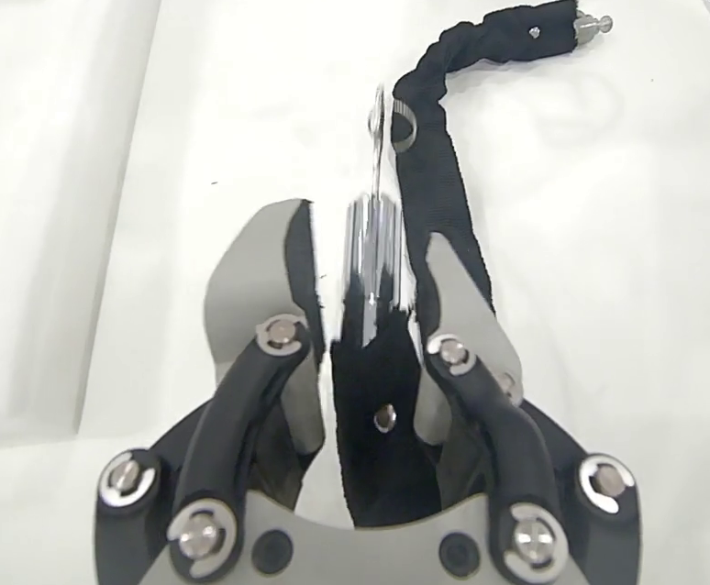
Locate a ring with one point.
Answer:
(405,126)

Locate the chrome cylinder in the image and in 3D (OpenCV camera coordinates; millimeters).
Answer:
(375, 258), at (6, -10, 122)

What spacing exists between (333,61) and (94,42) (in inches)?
5.08

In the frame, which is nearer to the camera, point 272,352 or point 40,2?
point 272,352

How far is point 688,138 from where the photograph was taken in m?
0.240

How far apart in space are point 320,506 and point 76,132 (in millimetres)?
189

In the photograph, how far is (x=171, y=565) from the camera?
0.193 ft

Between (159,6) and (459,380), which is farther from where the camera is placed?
(159,6)

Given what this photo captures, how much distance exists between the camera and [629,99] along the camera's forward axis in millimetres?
250

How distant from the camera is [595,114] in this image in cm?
24.6

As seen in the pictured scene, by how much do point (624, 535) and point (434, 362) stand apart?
39mm

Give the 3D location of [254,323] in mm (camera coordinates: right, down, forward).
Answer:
(-22, 6, 96)

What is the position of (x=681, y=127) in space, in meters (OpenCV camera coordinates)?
(0.197, -0.098, 0.243)

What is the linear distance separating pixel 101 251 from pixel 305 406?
159 mm

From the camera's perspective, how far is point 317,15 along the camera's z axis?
0.272 m

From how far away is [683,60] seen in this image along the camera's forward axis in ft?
0.867

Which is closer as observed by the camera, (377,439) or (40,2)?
(377,439)

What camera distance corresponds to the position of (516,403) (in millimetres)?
82

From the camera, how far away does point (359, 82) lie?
25.1 centimetres
